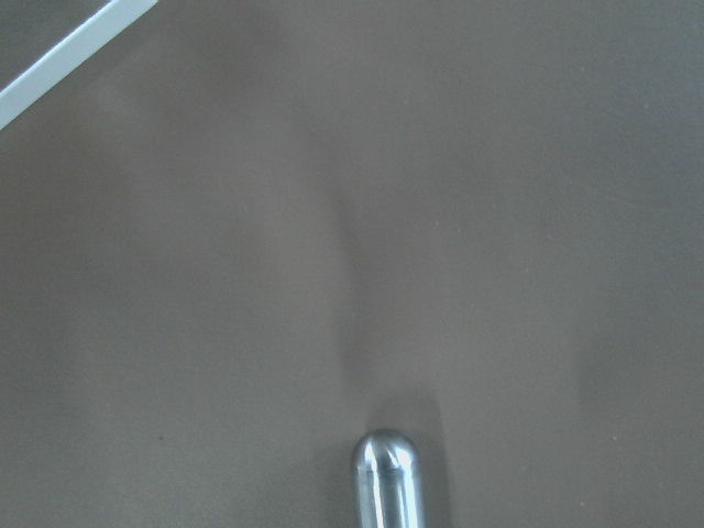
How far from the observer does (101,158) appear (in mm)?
190

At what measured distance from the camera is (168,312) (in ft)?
0.630

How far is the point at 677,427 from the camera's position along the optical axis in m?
0.179

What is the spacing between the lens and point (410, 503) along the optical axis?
172mm

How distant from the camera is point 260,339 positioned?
19.0 centimetres

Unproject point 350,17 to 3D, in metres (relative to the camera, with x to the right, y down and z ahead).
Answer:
(-0.001, -0.088, 0.179)

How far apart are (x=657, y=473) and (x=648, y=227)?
0.088 metres

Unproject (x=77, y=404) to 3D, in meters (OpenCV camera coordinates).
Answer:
(-0.106, 0.053, 0.197)

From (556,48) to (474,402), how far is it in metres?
0.126

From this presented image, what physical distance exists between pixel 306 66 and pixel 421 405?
129 mm

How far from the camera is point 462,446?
18.6 cm

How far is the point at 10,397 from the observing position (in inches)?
7.86

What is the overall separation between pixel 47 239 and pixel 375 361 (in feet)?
0.434

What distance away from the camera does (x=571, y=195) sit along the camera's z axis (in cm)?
17.7

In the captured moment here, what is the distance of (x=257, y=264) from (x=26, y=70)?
11.2 centimetres

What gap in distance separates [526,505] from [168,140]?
187 millimetres

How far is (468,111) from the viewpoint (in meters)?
0.178

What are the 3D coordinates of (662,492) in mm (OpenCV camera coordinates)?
(111, 80, 181)
